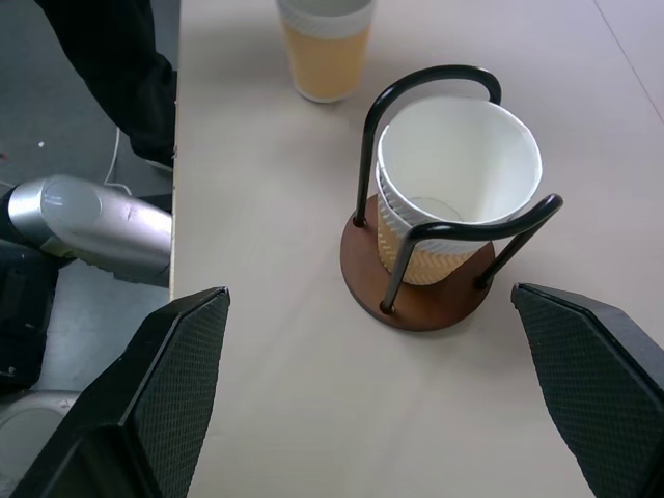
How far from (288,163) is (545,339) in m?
0.261

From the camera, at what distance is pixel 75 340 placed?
0.954 meters

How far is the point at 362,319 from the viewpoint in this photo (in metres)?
0.276

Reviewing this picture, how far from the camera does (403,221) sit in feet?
0.642

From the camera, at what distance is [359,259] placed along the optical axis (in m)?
0.283

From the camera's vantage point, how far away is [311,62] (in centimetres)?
30.7

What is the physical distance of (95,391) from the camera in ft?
0.203

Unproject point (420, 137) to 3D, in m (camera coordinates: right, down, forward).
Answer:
(0.050, -0.062, 0.222)

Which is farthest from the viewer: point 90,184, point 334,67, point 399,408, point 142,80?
point 142,80

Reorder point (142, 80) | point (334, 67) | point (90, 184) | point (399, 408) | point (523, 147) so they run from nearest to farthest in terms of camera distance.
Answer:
point (523, 147), point (399, 408), point (334, 67), point (90, 184), point (142, 80)

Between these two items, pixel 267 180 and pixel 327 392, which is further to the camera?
pixel 267 180

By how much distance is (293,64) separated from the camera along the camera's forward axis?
315 mm

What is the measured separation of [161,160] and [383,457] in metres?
1.023

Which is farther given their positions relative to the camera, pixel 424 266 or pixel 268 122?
pixel 268 122

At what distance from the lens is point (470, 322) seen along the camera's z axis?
27.4 centimetres

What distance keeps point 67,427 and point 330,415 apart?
0.707 ft

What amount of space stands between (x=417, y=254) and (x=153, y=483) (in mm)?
173

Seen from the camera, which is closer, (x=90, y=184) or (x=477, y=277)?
(x=477, y=277)

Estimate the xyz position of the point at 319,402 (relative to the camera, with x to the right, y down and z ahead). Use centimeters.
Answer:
(-0.5, 9.4, 25.7)

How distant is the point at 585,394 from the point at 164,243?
0.470 m

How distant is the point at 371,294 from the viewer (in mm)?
274

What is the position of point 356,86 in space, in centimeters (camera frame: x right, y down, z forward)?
(2.5, -14.0, 34.8)

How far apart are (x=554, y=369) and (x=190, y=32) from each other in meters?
0.405
